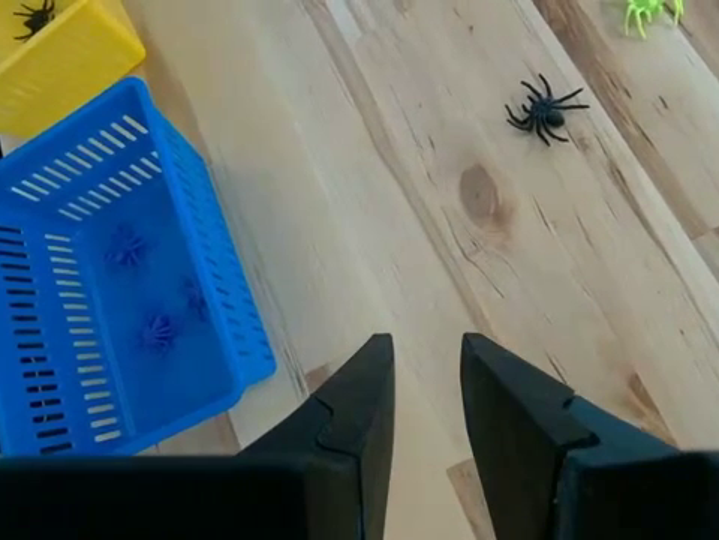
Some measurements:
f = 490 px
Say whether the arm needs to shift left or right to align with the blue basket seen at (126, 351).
Left.
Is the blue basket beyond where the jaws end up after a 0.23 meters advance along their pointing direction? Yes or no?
No.
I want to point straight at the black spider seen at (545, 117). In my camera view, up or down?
Up.
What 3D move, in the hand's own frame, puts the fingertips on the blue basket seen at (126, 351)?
0.149 meters to the left; 0.075 meters down; 0.130 meters forward.
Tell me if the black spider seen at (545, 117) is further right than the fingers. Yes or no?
Yes.
